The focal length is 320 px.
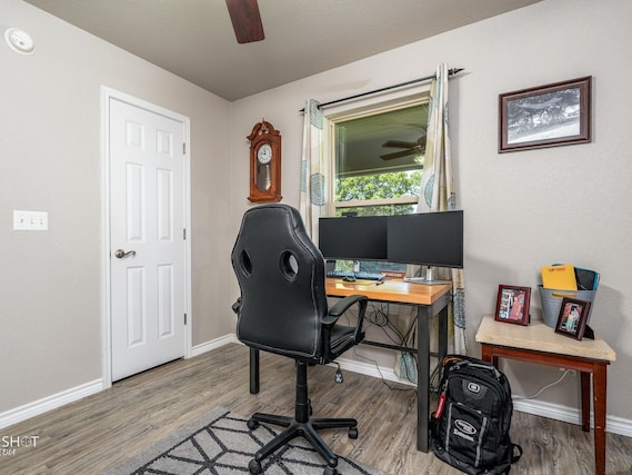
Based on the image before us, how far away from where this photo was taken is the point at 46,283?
78.9 inches

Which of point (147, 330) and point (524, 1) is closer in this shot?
point (524, 1)

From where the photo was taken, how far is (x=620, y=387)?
74.6 inches

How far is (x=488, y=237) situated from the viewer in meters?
2.21

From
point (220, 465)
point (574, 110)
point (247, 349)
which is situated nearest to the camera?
point (220, 465)

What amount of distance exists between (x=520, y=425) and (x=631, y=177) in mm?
1551

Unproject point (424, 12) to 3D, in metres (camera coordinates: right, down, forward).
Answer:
(0.71, -1.47, 2.13)

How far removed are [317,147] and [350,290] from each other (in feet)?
4.76

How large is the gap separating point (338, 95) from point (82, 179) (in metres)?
2.11

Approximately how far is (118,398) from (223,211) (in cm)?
189

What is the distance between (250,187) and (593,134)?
265 cm

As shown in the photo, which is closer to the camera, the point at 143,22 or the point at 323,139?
the point at 143,22

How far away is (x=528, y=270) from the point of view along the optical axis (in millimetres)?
2096

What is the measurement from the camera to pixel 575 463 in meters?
1.61

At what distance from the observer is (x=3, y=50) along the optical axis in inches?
71.8

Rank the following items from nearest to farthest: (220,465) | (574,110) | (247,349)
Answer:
1. (220,465)
2. (574,110)
3. (247,349)

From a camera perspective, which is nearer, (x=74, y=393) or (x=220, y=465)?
(x=220, y=465)

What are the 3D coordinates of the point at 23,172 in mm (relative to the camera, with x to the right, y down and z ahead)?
(-1810, -398, 1904)

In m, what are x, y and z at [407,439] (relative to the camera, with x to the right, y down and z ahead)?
(0.49, 1.10, 1.77)

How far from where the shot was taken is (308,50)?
8.27 ft

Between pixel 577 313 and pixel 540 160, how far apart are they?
37.2 inches

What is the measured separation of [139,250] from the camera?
2.57 m

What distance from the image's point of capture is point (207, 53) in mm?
2536
